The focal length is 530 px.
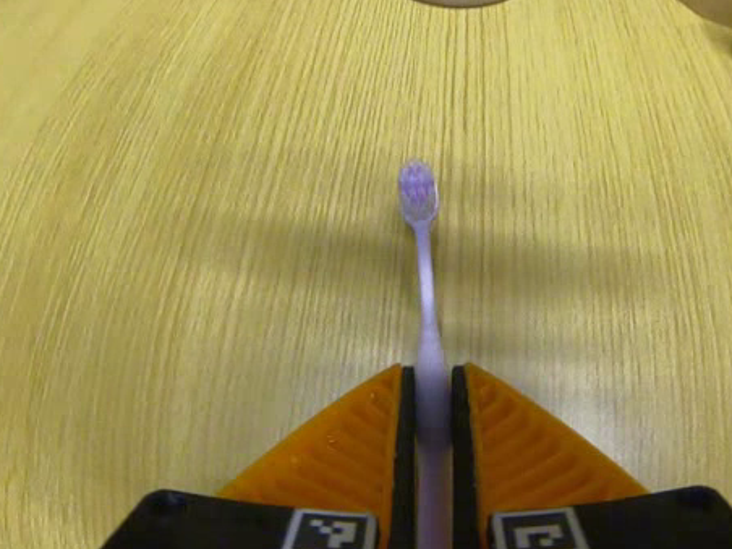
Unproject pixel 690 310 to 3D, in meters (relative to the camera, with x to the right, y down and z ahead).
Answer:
(0.124, 0.022, 0.174)

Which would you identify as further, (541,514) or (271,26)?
(271,26)

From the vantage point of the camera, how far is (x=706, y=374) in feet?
0.541

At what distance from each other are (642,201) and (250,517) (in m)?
0.192

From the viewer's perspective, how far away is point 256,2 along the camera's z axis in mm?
256

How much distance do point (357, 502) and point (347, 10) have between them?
0.855ft

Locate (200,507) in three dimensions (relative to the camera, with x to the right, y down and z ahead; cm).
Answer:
(-3.0, 4.9, 8.1)

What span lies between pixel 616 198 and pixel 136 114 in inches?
9.12

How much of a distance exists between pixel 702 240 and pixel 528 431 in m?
0.135

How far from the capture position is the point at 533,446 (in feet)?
0.349

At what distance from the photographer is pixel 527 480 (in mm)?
94

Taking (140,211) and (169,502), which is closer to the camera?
(169,502)

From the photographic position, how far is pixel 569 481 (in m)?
0.091

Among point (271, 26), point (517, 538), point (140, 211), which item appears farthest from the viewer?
point (271, 26)

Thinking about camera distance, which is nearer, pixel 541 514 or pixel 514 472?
pixel 541 514

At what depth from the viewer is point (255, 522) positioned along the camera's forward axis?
0.079 metres

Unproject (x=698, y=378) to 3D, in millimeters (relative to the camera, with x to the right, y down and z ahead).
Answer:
(121, 52, 164)

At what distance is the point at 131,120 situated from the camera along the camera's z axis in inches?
9.17

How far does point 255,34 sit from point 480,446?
0.246 m

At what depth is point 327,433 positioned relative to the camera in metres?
0.118

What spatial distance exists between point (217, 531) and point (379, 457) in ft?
0.140

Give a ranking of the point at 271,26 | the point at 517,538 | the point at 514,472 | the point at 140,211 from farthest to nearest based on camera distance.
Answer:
1. the point at 271,26
2. the point at 140,211
3. the point at 514,472
4. the point at 517,538

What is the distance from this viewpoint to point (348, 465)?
0.343 feet
